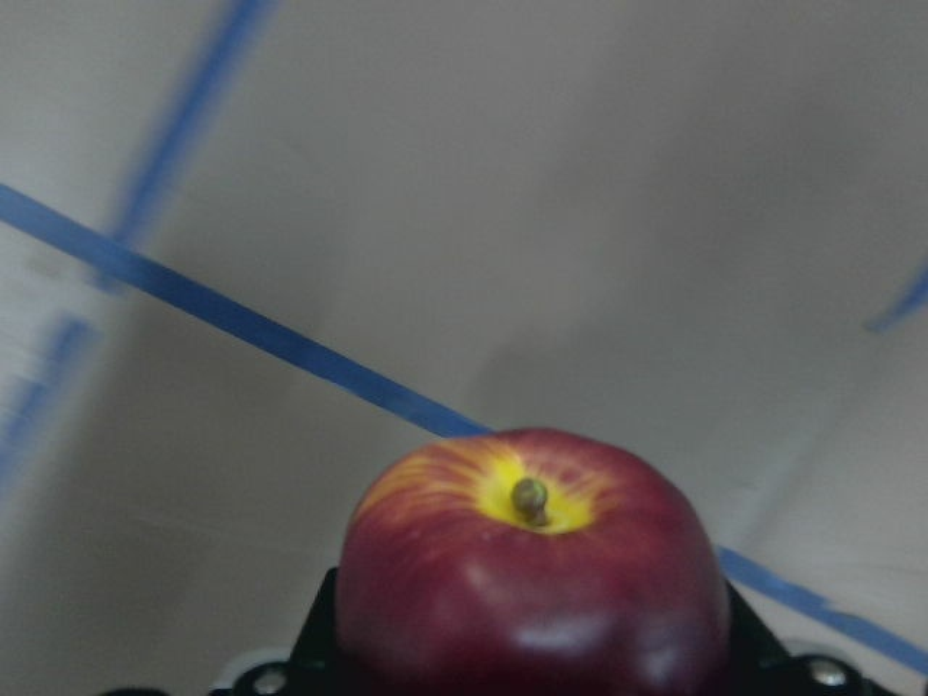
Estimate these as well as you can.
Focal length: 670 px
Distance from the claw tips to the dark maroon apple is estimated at 1.8 inches.
